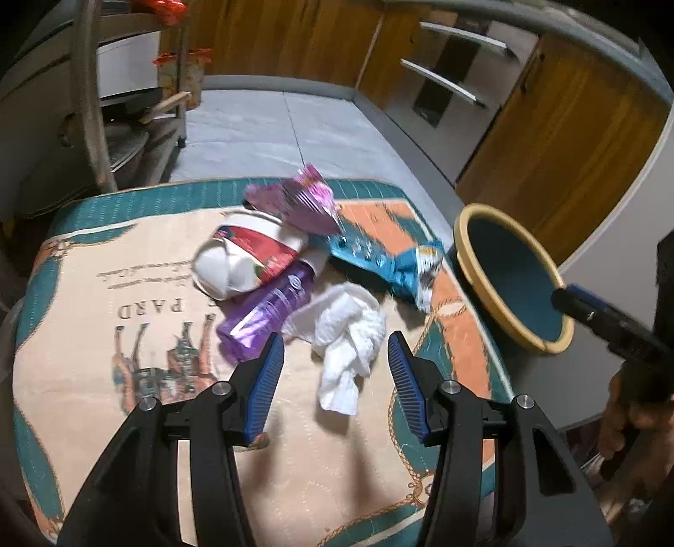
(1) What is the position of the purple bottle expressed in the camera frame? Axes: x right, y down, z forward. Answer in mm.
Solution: (-59, 38, 162)
